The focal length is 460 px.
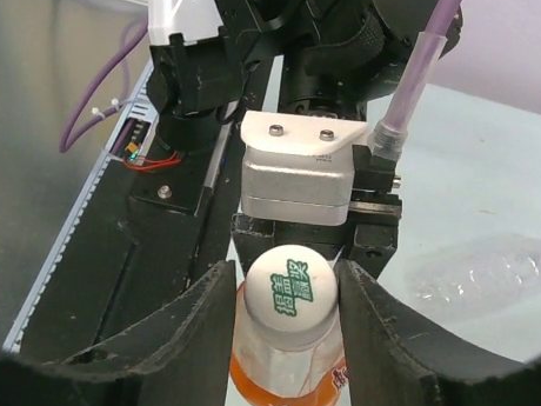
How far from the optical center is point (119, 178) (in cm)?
50.3

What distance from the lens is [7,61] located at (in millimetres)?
585

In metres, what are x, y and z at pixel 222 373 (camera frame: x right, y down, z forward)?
(-0.012, 0.043, 0.116)

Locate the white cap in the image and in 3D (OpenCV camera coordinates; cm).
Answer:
(294, 284), at (0.8, 2.5, 14.3)

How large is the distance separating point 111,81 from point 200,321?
0.56 m

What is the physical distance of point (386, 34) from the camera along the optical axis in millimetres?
212

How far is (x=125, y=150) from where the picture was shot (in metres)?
0.53

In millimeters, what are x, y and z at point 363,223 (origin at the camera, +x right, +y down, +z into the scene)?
(46, 10, 225)

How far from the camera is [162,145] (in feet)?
1.75

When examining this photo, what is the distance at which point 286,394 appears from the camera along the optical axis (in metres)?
0.18

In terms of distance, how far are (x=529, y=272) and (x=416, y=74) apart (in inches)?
18.57

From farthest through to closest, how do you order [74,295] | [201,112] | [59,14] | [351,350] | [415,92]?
[59,14]
[201,112]
[74,295]
[415,92]
[351,350]

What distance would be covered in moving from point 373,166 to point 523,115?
0.69 metres

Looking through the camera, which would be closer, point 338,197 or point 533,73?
point 338,197

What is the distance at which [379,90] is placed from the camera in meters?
0.24

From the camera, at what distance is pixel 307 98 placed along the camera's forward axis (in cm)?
26.7

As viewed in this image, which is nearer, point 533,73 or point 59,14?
point 59,14

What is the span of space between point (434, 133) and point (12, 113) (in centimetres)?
54.8
